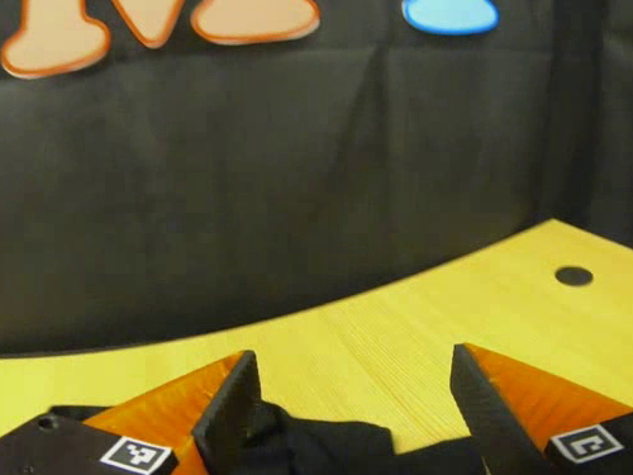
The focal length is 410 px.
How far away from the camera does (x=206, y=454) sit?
0.296 ft

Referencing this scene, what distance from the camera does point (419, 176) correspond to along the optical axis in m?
0.505

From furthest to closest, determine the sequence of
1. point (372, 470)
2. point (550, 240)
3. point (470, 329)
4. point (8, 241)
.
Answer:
1. point (550, 240)
2. point (470, 329)
3. point (8, 241)
4. point (372, 470)

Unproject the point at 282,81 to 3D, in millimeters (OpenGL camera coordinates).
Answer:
(-37, 179, -381)

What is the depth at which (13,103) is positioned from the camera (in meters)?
0.290

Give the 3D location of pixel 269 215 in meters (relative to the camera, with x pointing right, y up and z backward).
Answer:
(-0.053, 0.026, -0.444)

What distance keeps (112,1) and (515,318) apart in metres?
0.585

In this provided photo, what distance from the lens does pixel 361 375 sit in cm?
37.5

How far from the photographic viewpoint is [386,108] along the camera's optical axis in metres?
0.439

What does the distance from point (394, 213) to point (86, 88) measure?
0.401 metres

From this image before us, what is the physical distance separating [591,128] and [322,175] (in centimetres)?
52.4

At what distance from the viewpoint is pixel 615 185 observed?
1.886ft

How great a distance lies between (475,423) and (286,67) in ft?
1.263

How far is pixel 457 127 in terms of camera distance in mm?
493

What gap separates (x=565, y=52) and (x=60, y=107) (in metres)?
0.734

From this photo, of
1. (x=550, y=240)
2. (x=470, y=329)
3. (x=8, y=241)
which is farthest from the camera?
(x=550, y=240)

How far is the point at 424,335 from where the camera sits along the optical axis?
1.389ft

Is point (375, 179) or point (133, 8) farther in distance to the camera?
point (375, 179)

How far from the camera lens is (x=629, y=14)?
40.6 centimetres

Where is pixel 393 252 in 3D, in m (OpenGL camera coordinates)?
(0.104, -0.026, -0.546)

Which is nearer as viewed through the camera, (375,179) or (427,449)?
(427,449)

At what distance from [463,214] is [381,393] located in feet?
1.111
